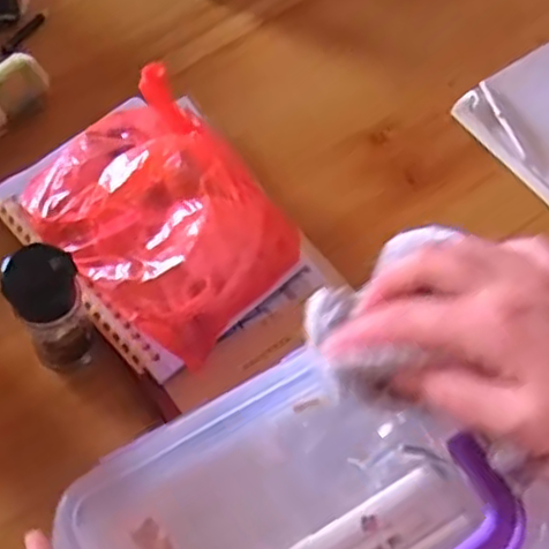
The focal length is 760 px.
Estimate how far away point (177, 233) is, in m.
0.433
